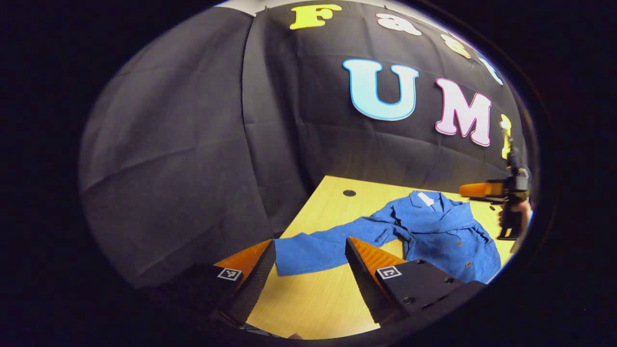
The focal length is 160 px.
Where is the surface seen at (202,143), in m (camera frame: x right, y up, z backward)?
(-0.408, 0.148, -0.479)

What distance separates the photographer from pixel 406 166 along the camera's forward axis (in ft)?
1.959

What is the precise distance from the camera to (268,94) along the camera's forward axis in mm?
594

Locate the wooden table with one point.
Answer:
(313, 303)

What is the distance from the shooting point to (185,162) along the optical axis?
1.411 ft

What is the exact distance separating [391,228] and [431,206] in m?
0.261

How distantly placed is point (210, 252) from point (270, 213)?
42.8 cm

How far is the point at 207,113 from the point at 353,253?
0.661 metres

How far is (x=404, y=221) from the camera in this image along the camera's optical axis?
0.415m

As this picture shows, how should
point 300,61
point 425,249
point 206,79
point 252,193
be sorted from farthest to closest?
point 252,193
point 300,61
point 206,79
point 425,249

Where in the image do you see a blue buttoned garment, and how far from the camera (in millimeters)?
(433,232), 335 millimeters

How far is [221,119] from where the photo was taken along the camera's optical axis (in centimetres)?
52.4

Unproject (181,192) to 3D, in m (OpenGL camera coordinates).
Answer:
(-0.467, -0.063, -0.426)

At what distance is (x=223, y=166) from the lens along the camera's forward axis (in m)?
0.584

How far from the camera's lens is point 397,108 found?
0.481 metres

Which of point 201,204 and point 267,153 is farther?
point 267,153

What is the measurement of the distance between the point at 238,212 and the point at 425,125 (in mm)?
955

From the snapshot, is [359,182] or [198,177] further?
[359,182]

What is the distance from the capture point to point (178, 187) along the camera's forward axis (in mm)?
413
